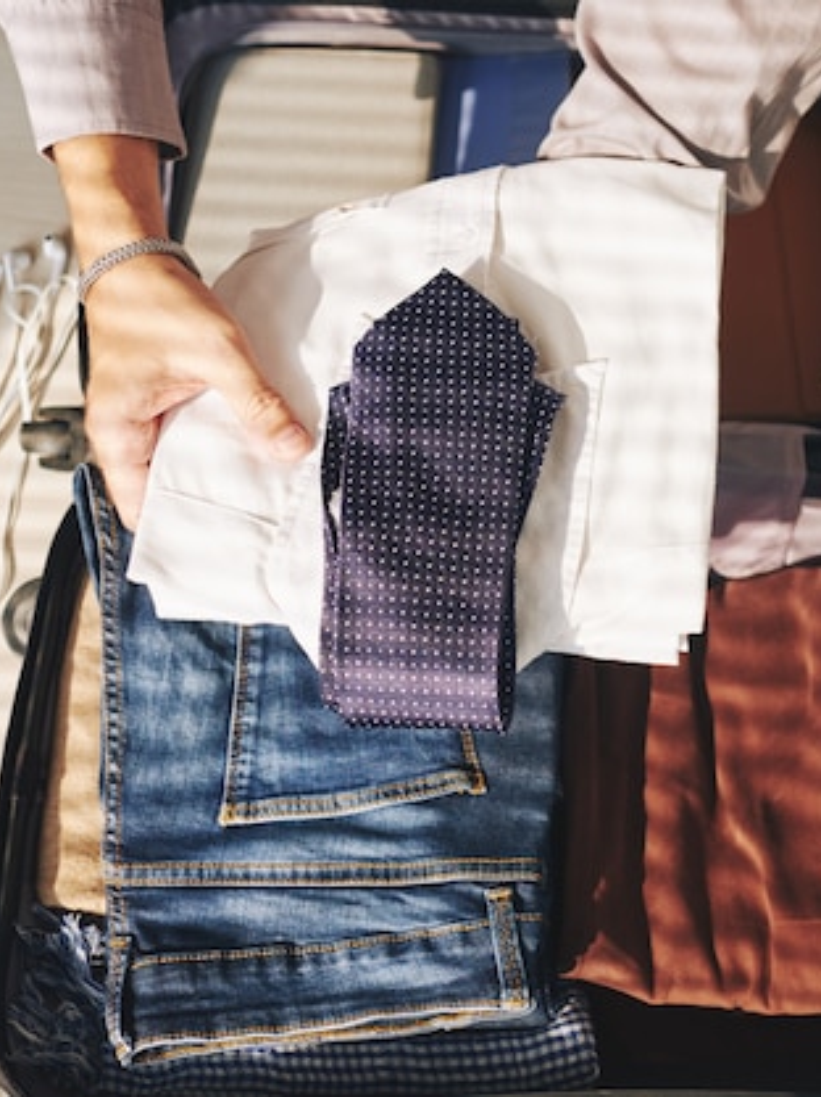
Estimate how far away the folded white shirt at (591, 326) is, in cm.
60.6
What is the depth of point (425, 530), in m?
0.579
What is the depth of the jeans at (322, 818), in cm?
61.2
